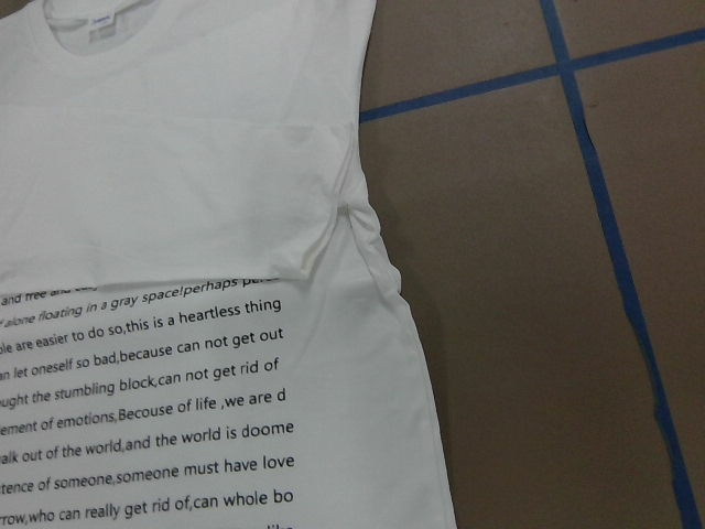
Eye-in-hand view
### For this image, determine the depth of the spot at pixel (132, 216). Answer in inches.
17.2 inches

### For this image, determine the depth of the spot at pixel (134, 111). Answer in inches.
18.5 inches

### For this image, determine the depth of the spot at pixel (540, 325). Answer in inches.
13.4 inches

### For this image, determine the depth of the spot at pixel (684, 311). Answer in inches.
12.7 inches

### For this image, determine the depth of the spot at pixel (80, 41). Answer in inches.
20.2 inches

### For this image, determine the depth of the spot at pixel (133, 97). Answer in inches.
18.7 inches

